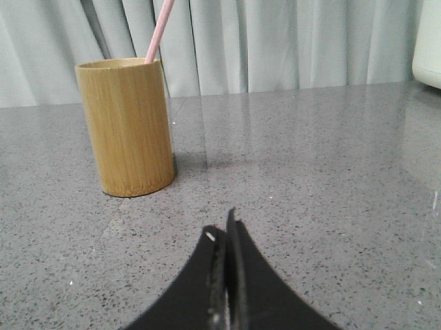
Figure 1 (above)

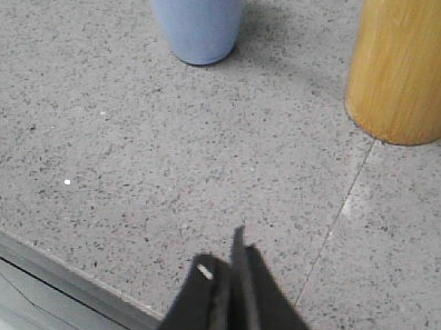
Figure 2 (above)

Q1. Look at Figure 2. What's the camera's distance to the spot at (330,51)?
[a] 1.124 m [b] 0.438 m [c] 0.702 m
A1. b

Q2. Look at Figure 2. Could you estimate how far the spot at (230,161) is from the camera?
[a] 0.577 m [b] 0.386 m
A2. b

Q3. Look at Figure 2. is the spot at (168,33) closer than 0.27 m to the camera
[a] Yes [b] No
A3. b

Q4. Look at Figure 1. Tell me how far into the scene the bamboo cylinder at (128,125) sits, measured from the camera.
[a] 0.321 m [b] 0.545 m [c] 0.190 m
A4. a

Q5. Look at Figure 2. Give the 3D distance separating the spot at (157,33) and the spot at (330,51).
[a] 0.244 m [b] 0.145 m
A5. b

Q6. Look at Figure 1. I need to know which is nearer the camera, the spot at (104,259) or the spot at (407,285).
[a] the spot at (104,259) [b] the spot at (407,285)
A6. b

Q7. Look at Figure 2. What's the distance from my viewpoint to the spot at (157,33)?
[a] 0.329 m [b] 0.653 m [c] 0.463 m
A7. c

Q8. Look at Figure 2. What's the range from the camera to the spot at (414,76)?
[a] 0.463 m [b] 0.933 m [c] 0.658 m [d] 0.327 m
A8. d

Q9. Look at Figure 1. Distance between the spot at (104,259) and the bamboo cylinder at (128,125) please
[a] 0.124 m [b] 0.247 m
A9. a

